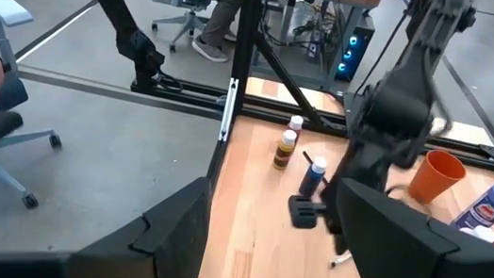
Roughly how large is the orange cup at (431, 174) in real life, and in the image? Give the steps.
Physical size: about 12.1 cm
Endpoints: (409, 192), (455, 157)
Size in pixels = sqrt((455 - 409)^2 + (192 - 157)^2) = 58 px
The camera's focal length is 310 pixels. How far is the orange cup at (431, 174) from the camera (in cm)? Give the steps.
Distance from the camera = focal length * physical size / size in pixels = 310 * 12.1 / 58 = 64.7 cm
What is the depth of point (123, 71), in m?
2.274
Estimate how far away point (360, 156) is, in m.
0.347
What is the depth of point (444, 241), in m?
0.063
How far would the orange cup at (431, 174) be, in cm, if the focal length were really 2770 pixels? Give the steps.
Distance from the camera = focal length * physical size / size in pixels = 2770 * 12.1 / 58 = 577.9 cm
